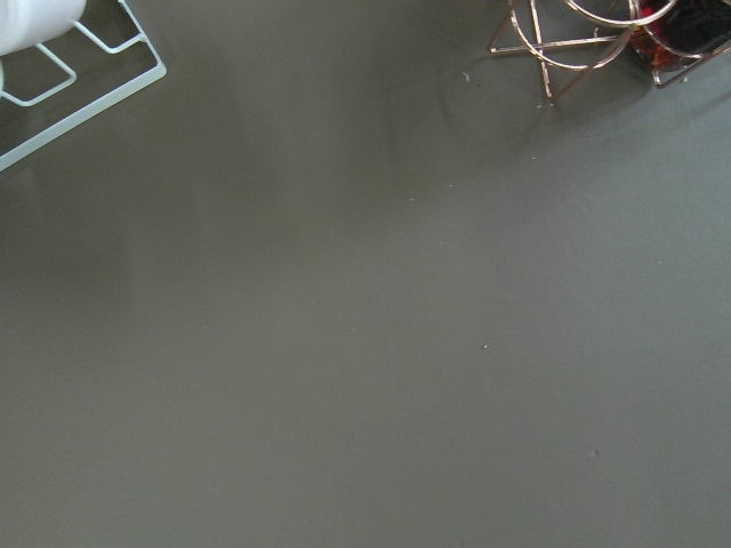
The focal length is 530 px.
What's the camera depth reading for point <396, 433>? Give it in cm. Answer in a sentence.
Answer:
I'd say 38.8 centimeters.
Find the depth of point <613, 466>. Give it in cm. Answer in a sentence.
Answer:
Its depth is about 39.9 centimeters.
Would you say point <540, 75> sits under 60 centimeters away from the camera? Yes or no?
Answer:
Yes
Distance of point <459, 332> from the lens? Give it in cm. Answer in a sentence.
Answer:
The camera is 39.7 centimeters from point <459, 332>.
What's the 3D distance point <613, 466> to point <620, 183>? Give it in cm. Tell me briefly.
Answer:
Looks like 21.7 centimeters.
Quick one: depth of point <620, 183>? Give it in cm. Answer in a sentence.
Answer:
Point <620, 183> sits about 41.4 centimeters away.
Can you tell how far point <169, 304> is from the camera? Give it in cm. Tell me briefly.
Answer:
Close to 38.6 centimeters.
